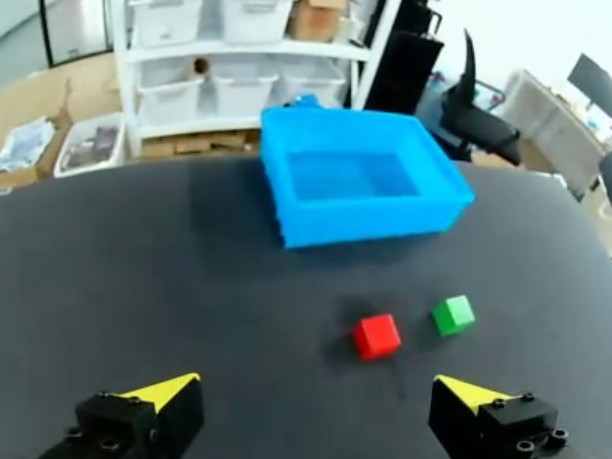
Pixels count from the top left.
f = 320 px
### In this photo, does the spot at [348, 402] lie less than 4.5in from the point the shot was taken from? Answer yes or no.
no

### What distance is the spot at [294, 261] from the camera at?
12.8in

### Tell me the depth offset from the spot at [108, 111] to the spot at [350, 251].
-50.0in

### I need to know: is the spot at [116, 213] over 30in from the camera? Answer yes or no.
no

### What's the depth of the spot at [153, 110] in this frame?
51.0in

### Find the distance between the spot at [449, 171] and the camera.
14.6in

